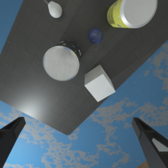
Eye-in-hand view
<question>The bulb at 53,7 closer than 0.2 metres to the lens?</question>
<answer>No.</answer>
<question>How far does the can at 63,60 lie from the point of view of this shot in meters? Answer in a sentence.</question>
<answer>Measured from the camera, the can at 63,60 is 0.227 metres away.</answer>
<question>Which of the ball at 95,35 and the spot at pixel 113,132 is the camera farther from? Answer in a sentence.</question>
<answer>Of the ball at 95,35 and the spot at pixel 113,132, the camera is farther from the spot at pixel 113,132.</answer>
